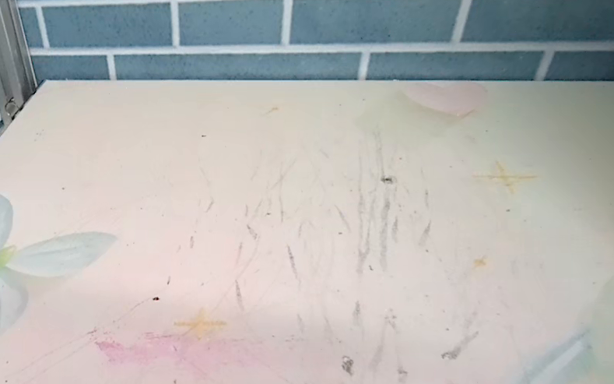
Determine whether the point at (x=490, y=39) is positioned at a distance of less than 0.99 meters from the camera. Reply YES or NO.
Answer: YES
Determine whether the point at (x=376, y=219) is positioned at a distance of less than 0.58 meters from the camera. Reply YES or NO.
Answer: YES
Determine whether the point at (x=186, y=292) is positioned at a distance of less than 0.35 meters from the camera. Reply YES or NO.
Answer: YES
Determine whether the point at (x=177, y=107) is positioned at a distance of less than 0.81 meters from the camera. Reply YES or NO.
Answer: YES
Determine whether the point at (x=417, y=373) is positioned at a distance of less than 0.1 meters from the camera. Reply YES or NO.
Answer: NO
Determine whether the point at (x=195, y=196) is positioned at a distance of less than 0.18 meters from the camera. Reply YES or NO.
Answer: NO
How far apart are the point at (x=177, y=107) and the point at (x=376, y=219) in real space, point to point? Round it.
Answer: Close to 0.18 meters.
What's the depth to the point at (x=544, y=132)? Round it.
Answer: It's 0.40 meters away.
